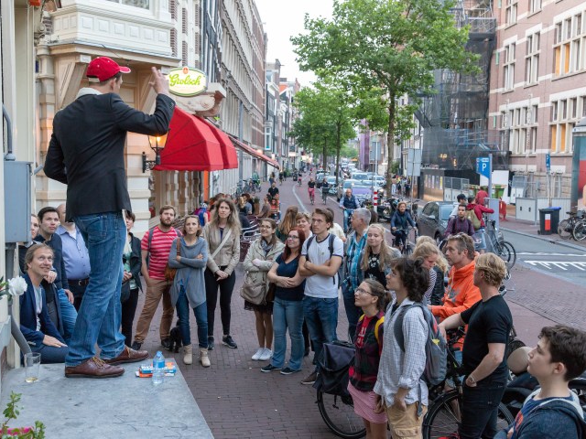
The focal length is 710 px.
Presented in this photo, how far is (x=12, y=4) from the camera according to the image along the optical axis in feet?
17.3

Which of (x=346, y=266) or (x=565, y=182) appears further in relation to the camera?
(x=565, y=182)

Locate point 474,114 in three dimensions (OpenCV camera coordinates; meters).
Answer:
(12.72, -7.34, 49.67)

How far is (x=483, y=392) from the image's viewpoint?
479 cm

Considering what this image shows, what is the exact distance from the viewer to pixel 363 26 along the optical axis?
34643mm

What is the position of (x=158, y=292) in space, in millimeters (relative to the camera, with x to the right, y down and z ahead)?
(-1589, 863, 8461)

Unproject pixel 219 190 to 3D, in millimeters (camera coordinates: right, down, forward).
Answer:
(-4033, -1578, 39030)

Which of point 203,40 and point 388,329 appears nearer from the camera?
point 388,329

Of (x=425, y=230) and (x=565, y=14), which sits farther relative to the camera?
(x=565, y=14)

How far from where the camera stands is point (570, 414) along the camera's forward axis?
2.91 m

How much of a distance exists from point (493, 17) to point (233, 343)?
42789 millimetres

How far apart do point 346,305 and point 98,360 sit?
4.37 m

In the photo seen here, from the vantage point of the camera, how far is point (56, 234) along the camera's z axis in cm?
705

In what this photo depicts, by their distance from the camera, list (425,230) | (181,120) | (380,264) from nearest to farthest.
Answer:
(380,264), (181,120), (425,230)

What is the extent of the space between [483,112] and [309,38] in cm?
1830

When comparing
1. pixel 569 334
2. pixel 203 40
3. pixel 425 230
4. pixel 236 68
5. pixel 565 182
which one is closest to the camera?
pixel 569 334

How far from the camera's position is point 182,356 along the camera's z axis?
28.0 feet

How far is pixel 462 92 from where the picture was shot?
50.0 metres

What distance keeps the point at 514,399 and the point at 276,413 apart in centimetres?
225

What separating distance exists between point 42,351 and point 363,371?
2.39 metres

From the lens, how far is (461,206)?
1543cm

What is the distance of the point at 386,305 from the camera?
5.58 metres

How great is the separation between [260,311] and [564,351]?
5738mm
